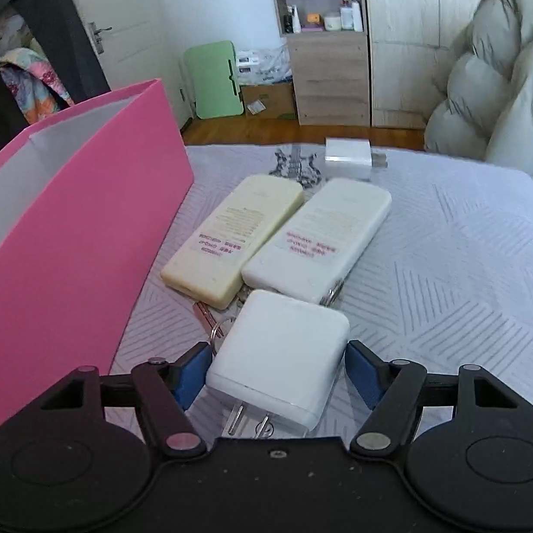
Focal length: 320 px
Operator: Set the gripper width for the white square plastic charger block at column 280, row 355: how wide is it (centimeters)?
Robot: 5
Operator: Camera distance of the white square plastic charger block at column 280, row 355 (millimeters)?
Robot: 125
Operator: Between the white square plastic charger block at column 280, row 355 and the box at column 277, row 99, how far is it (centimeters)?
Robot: 208
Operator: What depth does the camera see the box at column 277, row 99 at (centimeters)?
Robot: 185
